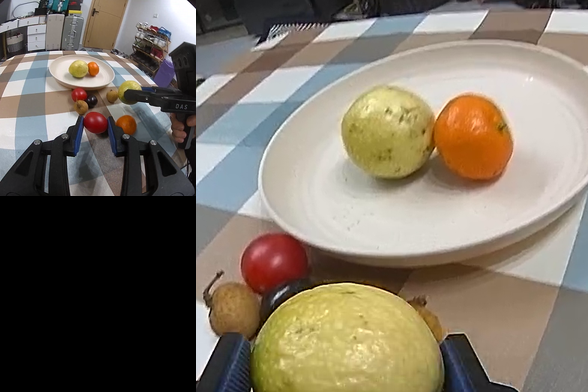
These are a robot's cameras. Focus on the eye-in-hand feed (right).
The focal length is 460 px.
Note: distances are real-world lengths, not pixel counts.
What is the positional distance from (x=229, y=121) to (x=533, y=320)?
0.977ft

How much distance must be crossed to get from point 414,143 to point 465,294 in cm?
7.2

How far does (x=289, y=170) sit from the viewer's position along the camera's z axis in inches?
9.61

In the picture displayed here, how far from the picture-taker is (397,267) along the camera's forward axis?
0.189 meters

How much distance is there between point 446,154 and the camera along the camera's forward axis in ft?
0.659

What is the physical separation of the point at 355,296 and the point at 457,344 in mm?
27

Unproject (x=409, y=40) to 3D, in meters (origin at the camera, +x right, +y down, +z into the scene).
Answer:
(0.017, -0.134, 0.382)

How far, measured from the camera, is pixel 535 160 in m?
0.214

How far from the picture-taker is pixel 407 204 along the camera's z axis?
0.708 ft

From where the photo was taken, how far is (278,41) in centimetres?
50.0

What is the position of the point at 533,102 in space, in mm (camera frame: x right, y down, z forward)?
(79, -52, 247)

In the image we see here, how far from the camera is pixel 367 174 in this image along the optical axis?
0.789 feet

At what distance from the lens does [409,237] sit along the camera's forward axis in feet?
0.650

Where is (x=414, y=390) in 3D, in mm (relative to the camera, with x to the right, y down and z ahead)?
(5, 39, 88)

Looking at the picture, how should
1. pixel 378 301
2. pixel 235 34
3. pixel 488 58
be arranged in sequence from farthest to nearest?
pixel 235 34 > pixel 488 58 > pixel 378 301

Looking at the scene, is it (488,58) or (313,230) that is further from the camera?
(488,58)

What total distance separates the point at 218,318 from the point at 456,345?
4.24 inches

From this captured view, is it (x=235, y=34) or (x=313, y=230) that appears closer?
(x=313, y=230)

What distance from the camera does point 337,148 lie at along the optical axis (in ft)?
0.867

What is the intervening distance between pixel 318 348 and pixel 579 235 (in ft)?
0.418

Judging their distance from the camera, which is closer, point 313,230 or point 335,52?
point 313,230

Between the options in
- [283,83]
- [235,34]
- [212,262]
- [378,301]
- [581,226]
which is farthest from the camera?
[235,34]

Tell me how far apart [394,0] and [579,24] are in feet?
6.598
